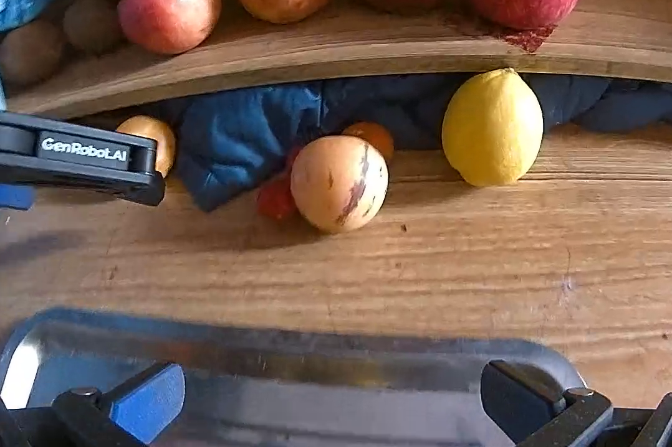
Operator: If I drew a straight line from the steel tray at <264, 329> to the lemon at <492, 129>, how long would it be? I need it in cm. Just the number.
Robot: 14.4
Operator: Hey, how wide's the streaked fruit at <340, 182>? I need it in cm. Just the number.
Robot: 4.8
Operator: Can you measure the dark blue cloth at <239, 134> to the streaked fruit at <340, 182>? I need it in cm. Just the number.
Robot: 8.8
